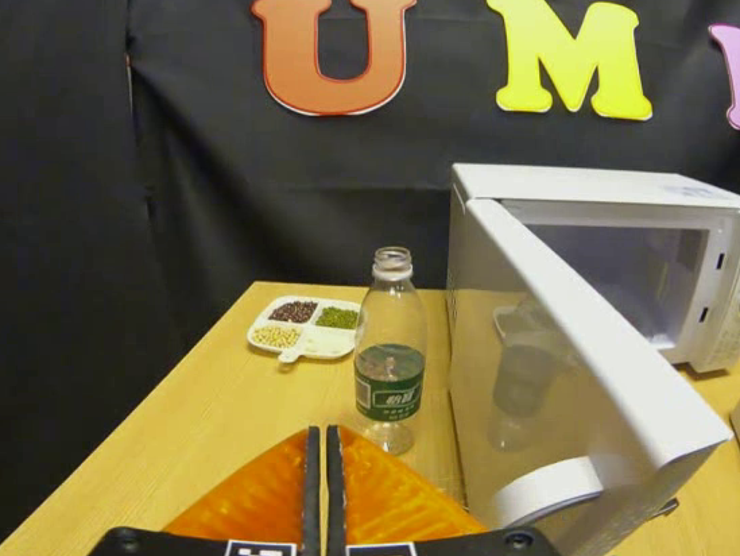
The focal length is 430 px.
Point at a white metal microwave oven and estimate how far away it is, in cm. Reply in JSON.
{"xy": [613, 265], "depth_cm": 51.9}
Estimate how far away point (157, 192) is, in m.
0.759
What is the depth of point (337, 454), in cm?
11.6
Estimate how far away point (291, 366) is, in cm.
48.7
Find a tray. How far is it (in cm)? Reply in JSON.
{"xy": [314, 342], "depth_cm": 52.6}
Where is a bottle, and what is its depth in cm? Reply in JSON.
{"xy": [391, 312], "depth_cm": 30.4}
